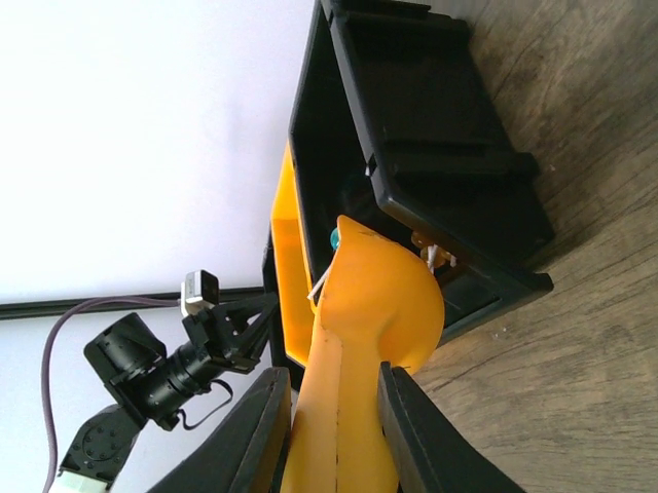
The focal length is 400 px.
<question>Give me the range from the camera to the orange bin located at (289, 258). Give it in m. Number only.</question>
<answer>0.37</answer>
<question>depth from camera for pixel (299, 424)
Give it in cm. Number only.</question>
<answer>7</answer>
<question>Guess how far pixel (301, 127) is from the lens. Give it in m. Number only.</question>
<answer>0.27</answer>
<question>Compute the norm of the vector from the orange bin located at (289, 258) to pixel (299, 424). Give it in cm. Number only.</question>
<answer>31</answer>
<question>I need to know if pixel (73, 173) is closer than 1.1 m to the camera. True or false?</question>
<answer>True</answer>
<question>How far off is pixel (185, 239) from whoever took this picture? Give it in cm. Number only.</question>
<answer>83</answer>
